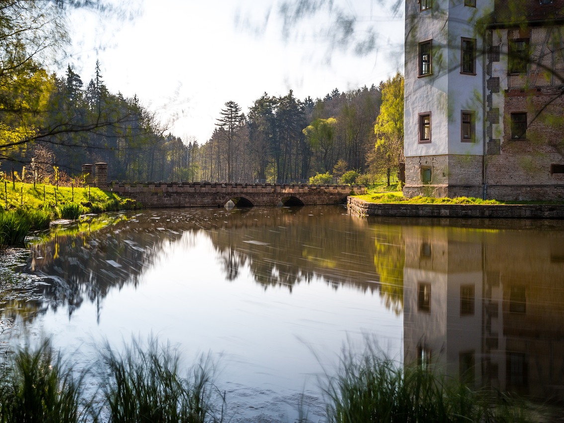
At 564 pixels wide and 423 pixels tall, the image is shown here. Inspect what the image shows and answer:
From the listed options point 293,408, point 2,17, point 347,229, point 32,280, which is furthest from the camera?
point 347,229

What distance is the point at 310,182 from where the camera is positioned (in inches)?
2612

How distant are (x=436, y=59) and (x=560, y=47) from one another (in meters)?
0.86

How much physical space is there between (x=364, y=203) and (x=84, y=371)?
23.3 metres

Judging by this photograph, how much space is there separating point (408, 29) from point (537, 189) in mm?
26037

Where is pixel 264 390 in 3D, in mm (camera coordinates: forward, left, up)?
(4544, 156, -1610)

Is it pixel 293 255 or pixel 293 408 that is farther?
pixel 293 255

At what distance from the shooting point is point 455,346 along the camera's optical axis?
5.49m

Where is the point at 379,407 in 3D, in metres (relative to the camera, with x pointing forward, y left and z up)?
(3.21, -0.62, -1.25)

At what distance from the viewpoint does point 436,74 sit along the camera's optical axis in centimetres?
268

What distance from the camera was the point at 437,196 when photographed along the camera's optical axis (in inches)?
1050

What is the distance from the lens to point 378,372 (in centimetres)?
369

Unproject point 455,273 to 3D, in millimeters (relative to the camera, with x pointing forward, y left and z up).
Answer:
(9792, -3365, -1214)

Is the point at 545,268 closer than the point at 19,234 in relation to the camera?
Yes

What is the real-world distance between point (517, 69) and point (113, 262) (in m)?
10.3

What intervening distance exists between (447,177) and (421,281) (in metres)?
18.2

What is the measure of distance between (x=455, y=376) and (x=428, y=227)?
15.6 metres

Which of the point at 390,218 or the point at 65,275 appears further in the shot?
the point at 390,218

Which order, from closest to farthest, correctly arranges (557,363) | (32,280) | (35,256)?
1. (557,363)
2. (32,280)
3. (35,256)

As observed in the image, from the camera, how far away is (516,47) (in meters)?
2.83

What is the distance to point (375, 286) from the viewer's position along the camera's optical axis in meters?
8.72

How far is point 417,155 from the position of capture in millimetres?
27579

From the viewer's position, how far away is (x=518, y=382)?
4486mm
